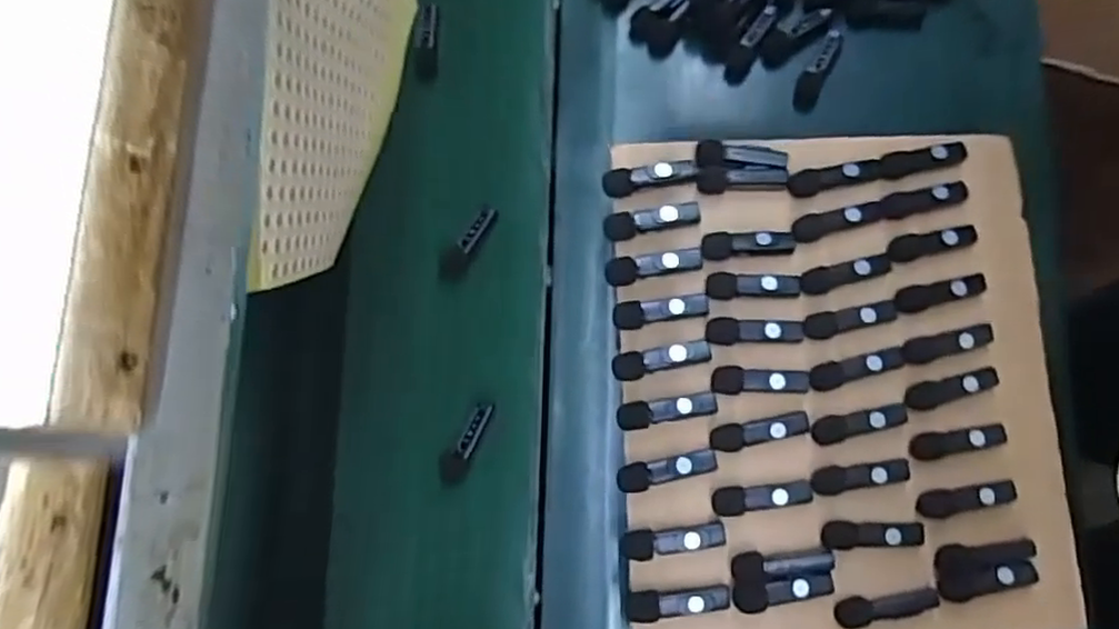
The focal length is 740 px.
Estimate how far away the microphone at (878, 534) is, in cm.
47.9
